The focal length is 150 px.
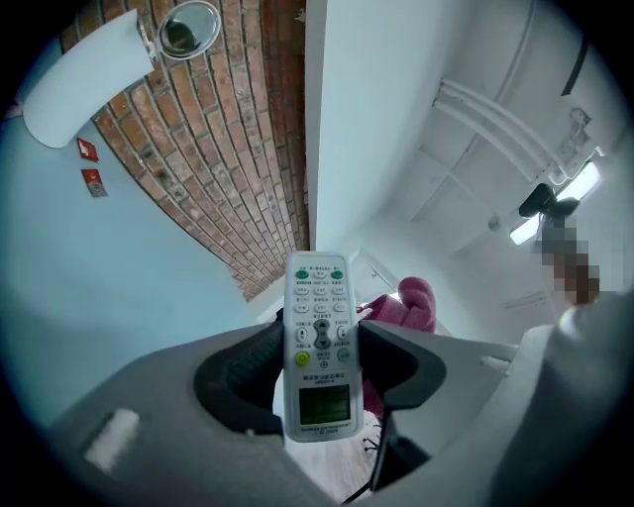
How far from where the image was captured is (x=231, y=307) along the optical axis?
526 millimetres

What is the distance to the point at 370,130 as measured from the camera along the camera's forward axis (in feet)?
2.272

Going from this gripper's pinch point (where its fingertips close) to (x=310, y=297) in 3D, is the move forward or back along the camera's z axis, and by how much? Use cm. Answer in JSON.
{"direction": "back", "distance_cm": 2.0}

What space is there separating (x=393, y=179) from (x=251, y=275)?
190.6cm

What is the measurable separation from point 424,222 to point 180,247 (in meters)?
2.922

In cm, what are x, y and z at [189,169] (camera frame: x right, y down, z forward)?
(-44.9, -27.4, 38.2)

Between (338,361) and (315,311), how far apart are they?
3.4 cm

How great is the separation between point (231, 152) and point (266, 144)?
15.4 cm

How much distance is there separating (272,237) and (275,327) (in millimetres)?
1021

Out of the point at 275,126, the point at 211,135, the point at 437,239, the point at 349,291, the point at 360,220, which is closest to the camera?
the point at 349,291

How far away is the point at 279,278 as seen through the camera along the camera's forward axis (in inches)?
66.27

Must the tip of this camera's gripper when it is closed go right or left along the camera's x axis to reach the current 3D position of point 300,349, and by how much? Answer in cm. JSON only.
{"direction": "left", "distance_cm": 1.9}

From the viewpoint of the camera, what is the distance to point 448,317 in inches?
62.72

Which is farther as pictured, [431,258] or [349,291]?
[431,258]

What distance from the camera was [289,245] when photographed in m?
1.299

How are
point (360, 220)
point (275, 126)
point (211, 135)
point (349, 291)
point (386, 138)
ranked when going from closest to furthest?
point (349, 291), point (211, 135), point (275, 126), point (386, 138), point (360, 220)

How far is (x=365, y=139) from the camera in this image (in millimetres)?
723

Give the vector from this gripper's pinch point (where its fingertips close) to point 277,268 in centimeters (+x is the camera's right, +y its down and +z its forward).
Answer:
(-43.3, 14.8, 136.4)

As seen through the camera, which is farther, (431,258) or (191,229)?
(431,258)

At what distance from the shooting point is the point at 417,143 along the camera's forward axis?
1.304 metres

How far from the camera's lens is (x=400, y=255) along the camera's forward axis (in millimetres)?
1983

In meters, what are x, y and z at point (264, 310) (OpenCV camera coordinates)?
(-0.618, 0.682, 1.527)

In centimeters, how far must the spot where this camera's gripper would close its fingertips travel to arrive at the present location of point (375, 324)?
4.0

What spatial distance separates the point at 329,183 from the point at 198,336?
2.861 feet

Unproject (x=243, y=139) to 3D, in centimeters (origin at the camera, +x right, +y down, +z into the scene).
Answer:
(-28.5, -40.9, 44.5)

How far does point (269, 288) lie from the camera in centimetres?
162.5
